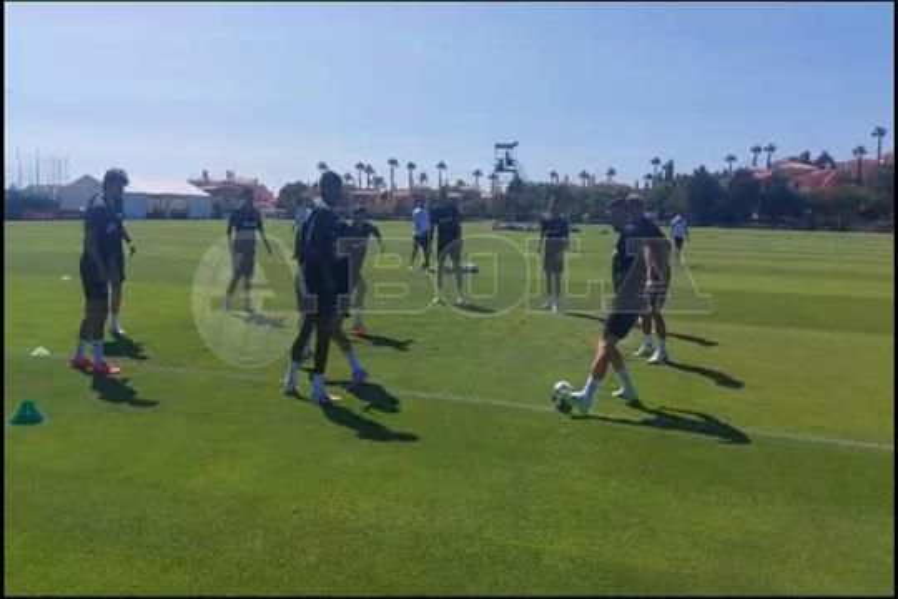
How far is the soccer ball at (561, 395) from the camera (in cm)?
840.6
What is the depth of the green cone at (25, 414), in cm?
730.9
